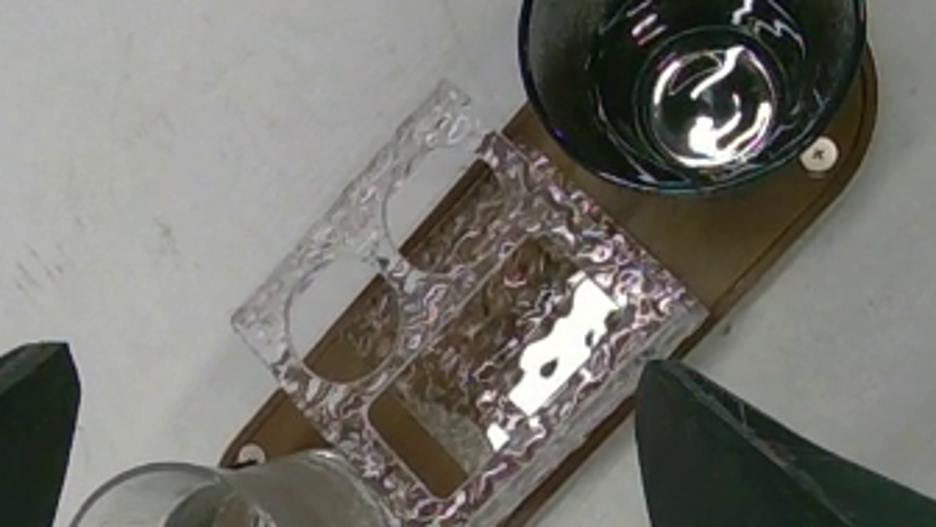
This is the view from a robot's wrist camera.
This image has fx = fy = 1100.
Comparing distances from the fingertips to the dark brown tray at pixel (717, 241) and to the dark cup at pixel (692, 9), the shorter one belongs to the dark cup.
